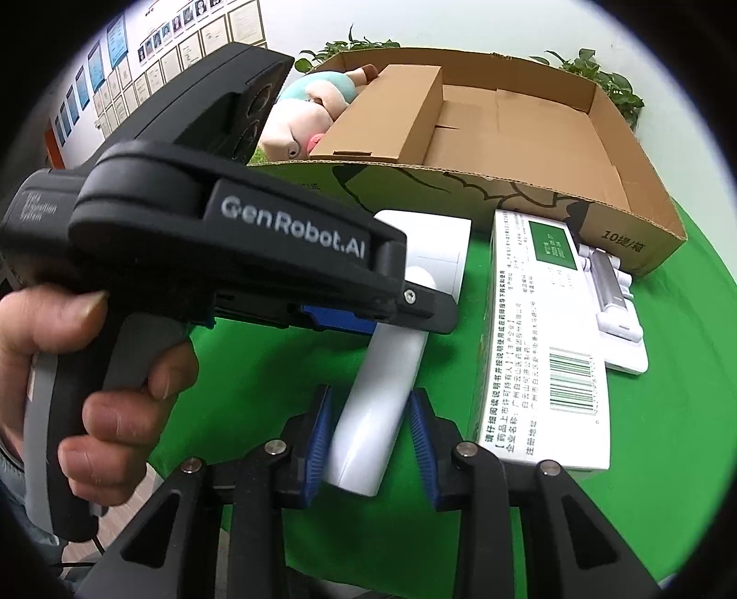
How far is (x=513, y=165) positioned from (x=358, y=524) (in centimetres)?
36.9

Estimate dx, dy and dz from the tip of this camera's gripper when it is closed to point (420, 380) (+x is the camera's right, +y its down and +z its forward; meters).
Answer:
(0.026, 0.002, 0.022)

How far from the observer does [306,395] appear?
6.40 inches

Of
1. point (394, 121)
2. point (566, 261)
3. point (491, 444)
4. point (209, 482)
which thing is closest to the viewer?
point (209, 482)

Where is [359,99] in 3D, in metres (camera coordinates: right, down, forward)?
(-0.015, -0.262, 0.275)

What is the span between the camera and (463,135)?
30.8 cm

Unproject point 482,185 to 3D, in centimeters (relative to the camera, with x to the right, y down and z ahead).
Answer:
(8.0, -9.1, 17.9)

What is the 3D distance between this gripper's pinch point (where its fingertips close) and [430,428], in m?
0.044

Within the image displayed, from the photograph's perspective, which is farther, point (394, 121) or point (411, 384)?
point (394, 121)

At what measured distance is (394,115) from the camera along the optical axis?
24.8 centimetres

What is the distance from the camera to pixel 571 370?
9.8cm

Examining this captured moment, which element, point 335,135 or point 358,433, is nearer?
point 358,433

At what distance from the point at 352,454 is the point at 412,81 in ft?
1.372

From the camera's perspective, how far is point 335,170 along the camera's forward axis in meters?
0.210

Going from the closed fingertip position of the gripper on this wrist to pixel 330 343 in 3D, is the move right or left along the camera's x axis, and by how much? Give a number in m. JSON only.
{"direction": "left", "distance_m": 0.029}

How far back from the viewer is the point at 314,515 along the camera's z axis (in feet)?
0.372

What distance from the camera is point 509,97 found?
336 millimetres

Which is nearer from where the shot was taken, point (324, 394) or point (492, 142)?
point (324, 394)

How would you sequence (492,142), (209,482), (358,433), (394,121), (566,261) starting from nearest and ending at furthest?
(209,482) → (358,433) → (566,261) → (394,121) → (492,142)

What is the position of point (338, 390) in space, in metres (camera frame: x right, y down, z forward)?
(-0.020, 0.047, 0.162)

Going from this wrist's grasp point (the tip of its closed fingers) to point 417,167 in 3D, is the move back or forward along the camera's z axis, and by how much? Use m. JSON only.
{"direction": "forward", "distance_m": 0.057}

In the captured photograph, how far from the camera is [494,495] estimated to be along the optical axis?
0.056 meters

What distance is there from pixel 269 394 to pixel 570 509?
169 mm

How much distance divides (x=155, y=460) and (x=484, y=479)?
21.2 cm

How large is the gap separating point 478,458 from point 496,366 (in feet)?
0.156

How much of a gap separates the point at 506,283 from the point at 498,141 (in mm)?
276

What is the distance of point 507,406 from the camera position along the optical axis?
9.6 centimetres
